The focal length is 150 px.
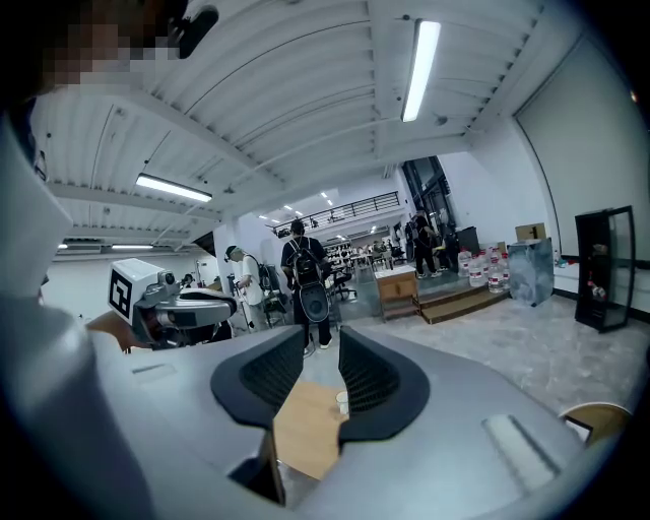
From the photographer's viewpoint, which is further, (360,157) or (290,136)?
(360,157)

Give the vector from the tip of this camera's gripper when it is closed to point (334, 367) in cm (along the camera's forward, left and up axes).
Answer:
(140.9, -10.2, -121.9)

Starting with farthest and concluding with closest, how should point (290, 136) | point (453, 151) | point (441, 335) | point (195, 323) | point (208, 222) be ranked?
point (208, 222)
point (453, 151)
point (290, 136)
point (441, 335)
point (195, 323)

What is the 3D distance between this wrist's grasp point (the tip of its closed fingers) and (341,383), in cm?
165.9

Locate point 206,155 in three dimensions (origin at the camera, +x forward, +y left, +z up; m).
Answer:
(1.548, 1.617, 1.343)

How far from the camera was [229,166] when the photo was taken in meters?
1.917

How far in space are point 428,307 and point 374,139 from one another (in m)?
2.814

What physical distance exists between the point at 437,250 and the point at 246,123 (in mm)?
4526

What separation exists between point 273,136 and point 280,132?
4.37 inches

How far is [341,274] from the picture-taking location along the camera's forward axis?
321.6 centimetres

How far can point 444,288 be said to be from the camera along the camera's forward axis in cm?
225.6

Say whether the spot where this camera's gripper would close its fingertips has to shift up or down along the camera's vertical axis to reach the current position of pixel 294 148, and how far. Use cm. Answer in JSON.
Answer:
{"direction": "up", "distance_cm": 149.0}

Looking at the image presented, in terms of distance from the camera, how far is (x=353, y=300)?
2921 millimetres

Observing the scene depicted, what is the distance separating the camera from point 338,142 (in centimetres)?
209.5

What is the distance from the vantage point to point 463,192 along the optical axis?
2.741 metres

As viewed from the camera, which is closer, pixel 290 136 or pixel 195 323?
pixel 195 323

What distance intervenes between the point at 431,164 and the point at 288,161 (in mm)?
4638

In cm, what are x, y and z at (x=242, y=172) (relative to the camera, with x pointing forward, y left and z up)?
(217.3, 138.6, 136.9)

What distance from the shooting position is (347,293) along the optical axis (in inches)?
135.83

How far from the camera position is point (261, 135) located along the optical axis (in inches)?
62.27

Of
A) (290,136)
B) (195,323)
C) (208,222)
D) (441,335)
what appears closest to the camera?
(195,323)

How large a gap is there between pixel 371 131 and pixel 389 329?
2975 millimetres

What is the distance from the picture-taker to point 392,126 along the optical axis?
181.6 cm

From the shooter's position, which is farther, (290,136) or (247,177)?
(247,177)

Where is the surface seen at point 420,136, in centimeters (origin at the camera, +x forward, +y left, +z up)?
(208.1, -169.4, 212.2)

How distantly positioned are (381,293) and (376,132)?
2.437 m

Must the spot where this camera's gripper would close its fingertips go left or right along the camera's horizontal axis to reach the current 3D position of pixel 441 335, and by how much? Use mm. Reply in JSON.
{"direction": "right", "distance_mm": 1385}
